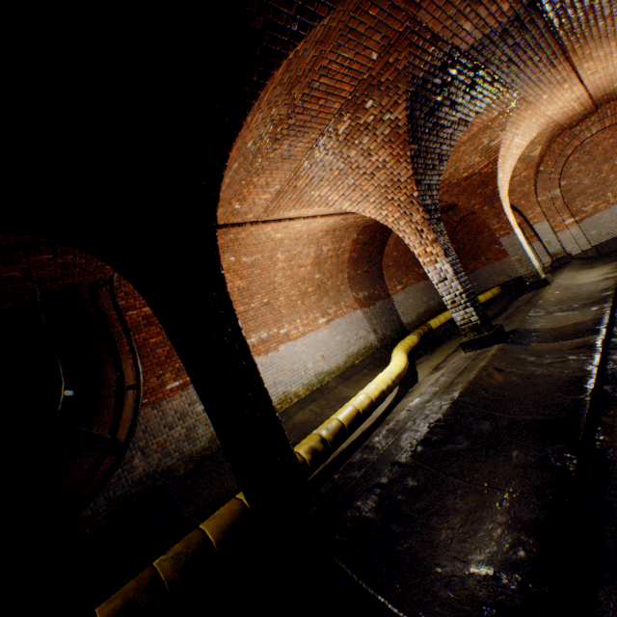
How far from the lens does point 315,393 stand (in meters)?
8.99

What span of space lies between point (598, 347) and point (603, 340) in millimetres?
281

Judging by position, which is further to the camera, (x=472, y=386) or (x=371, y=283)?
(x=371, y=283)

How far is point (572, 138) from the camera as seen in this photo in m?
11.1

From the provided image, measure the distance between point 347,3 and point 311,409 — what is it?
787 centimetres

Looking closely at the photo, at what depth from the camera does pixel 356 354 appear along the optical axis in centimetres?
1066

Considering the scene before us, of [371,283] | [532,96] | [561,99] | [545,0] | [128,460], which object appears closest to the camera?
[545,0]

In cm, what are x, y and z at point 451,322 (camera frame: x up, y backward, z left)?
(-60, -1318, -612)

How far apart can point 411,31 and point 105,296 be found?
250 inches

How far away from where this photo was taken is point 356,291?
1176cm

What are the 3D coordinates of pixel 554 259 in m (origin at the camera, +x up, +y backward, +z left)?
(1.93, -12.22, -9.76)

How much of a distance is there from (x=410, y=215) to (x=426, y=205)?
0.34 m

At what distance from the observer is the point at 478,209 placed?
9.54 metres

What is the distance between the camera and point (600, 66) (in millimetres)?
7105

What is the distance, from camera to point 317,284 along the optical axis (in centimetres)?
1043

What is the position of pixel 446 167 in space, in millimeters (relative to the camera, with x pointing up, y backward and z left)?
(3977, -8688, -3896)

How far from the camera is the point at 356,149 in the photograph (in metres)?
5.30

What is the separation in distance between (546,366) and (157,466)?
7.17 metres

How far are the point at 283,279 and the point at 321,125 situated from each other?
5.08 metres

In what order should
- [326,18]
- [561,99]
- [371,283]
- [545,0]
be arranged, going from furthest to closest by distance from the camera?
[371,283]
[561,99]
[545,0]
[326,18]

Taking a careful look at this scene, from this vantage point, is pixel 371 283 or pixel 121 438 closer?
pixel 121 438

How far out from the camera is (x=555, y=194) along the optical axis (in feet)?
39.3

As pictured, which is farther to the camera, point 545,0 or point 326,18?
point 545,0
